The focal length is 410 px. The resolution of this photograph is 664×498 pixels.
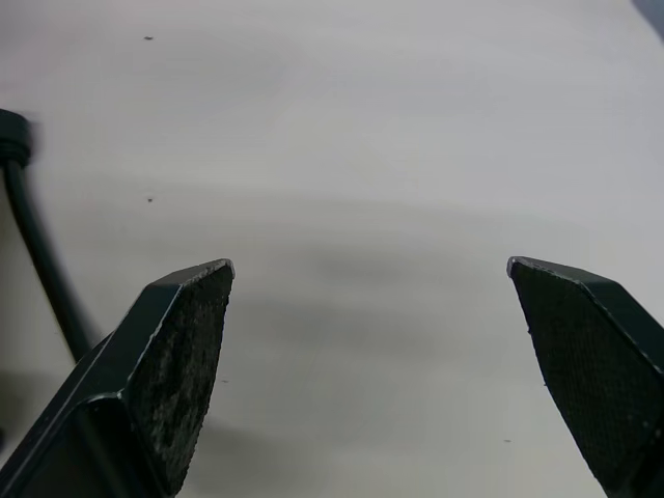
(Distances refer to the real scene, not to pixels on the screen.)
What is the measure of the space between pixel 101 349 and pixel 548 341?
8.4 centimetres

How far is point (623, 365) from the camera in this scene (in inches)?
2.48

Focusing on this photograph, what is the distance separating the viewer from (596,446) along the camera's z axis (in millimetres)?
69

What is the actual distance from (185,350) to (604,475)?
75 mm

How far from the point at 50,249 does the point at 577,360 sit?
0.205m

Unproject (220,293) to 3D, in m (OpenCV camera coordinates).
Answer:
(-0.025, 0.011, 0.092)

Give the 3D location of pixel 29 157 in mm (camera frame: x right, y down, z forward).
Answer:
(-159, -46, 211)

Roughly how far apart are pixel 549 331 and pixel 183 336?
0.238 ft

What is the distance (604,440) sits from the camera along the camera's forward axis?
0.068m

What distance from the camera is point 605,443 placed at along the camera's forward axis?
6.7cm

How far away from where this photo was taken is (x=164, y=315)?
0.065 metres

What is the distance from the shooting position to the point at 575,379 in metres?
0.075

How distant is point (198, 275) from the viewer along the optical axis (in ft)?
0.264

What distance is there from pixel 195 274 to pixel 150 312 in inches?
0.65

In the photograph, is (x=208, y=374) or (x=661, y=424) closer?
(x=661, y=424)

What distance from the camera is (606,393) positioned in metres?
0.067

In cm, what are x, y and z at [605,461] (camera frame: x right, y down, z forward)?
(4.6, 3.6, 6.7)

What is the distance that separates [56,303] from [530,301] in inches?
6.93

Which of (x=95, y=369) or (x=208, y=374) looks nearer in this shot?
(x=95, y=369)

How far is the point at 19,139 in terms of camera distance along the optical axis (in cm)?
19.9
